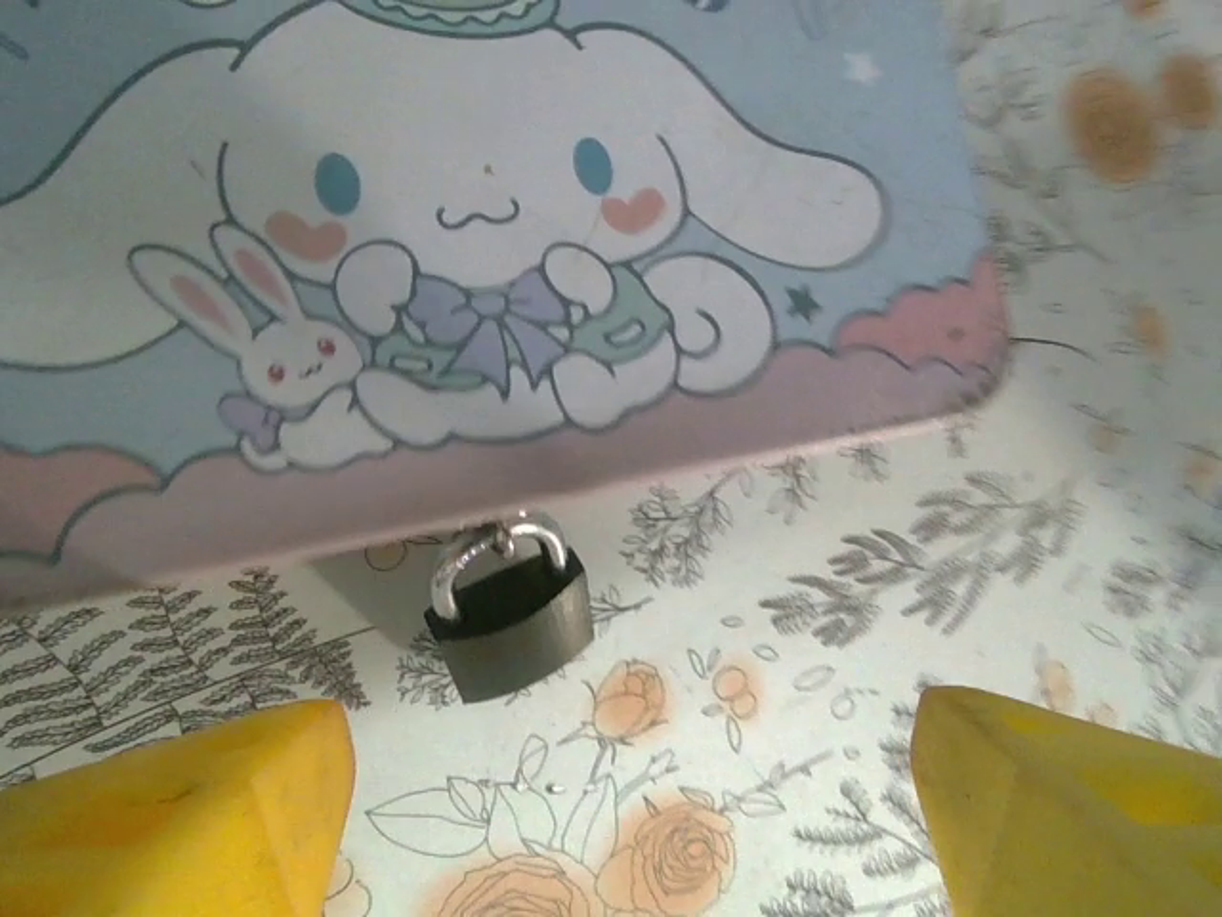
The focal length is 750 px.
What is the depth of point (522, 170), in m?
0.10
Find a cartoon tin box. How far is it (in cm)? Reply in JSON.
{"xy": [363, 272], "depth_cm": 9.5}
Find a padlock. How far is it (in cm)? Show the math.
Pixel: (506, 629)
Opposite edges: (435, 638), (583, 571)
Size in pixels = sqrt((583 - 435)^2 + (638 - 571)^2) = 162 px
True size ≈ 3.1 cm
Distance from the camera = focal length * true size / size in pixels = 750 * 3.1 / 162 = 14.4 cm
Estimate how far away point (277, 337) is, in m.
0.09
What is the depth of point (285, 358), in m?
0.09
